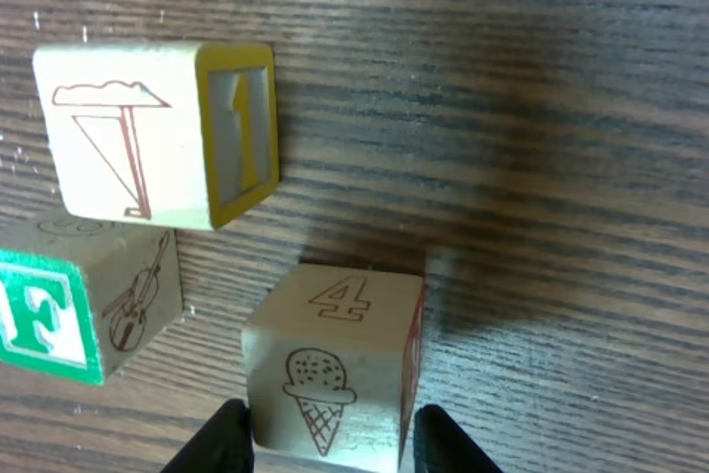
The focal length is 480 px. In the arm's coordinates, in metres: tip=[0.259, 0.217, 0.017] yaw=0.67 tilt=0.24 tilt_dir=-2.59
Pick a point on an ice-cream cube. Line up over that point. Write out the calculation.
Ice-cream cube: pixel (327, 351)
Where the gripper would land: (344, 428)
Error right in the picture ≈ -0.002 m
Error up in the picture ≈ 0.020 m
Picture right, in the arm's axes = (cos(yaw), sin(yaw)) = (cos(0.67), sin(0.67)) = (0.784, 0.621)
Picture up, in the arm's axes = (-sin(yaw), cos(yaw)) = (-0.621, 0.784)
Move = error right × picture right + error up × picture up = -0.002 × (0.784, 0.621) + 0.020 × (-0.621, 0.784) = (-0.014, 0.014) m
New position = tip + move = (0.259, 0.217) + (-0.014, 0.014) = (0.245, 0.231) m
Distance to move = √((-0.014)² + 0.014²) = 0.01980 m
Lined up before the move (within 0.02 m)? 0.01980 < 0.02, so yes
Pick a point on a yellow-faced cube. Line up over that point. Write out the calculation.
Yellow-faced cube: pixel (151, 129)
Where the gripper would land: (344, 428)
Error right in the picture ≈ -0.030 m
Error up in the picture ≈ 0.057 m
Picture right, in the arm's axes = (cos(yaw), sin(yaw)) = (cos(0.67), sin(0.67)) = (0.784, 0.621)
Picture up, in the arm's axes = (-sin(yaw), cos(yaw)) = (-0.621, 0.784)
Move = error right × picture right + error up × picture up = -0.030 × (0.784, 0.621) + 0.057 × (-0.621, 0.784) = (-0.059, 0.026) m
New position = tip + move = (0.259, 0.217) + (-0.059, 0.026) = (0.200, 0.243) m
Distance to move = √((-0.059)² + 0.026²) = 0.064 m
Lined up before the move (within 0.02 m)? 0.064 ≥ 0.02, so no
